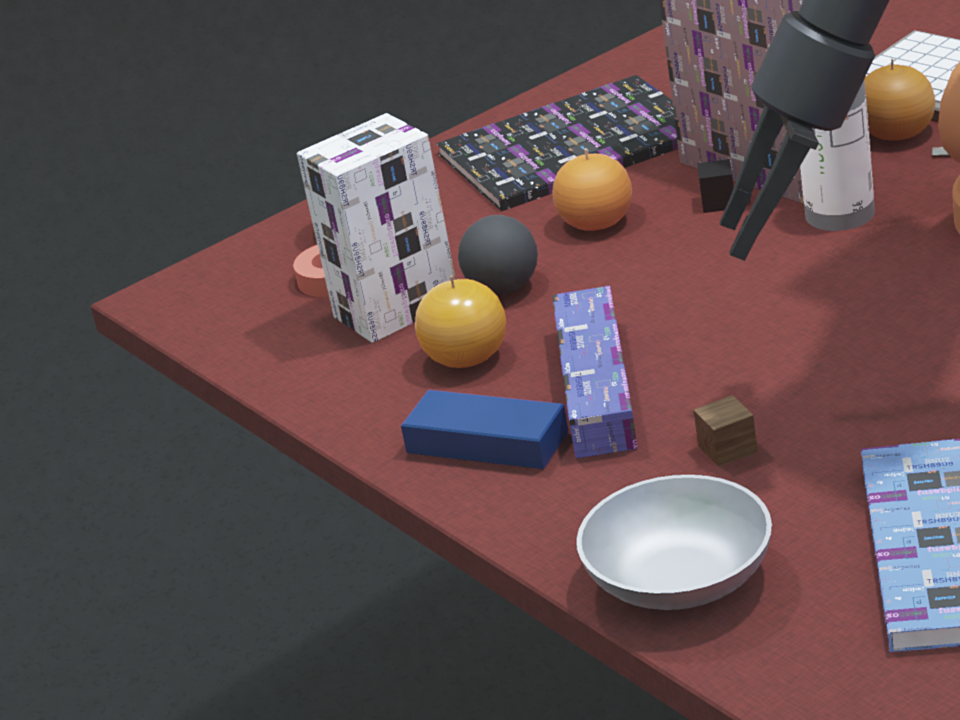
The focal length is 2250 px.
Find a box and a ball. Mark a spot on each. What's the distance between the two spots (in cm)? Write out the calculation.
Box: pixel (594, 373), depth ~ 168.4 cm
Ball: pixel (498, 253), depth ~ 183.4 cm
Gap across the image ~ 12.0 cm
Depth gap = 183.4 - 168.4 = 15.0 cm
Distance = sqrt(gap across the image**2 + depth gap**2) = sqrt(12.0**2 + 15.0**2) = 19.2 cm
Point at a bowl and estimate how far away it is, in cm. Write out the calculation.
Location: (675, 541)
Edges: (577, 542), (769, 542)
Span in the image = 769 - 577 = 192 px
Physical span ~ 13.0 cm
Depth = focal length * physical span / span in the image = 2250 * 13.0 / 192 = 152.3 cm
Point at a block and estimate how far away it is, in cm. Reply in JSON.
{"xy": [715, 184], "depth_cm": 192.5}
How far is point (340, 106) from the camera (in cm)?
387.8
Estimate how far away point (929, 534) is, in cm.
148.6
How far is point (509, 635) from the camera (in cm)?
257.7
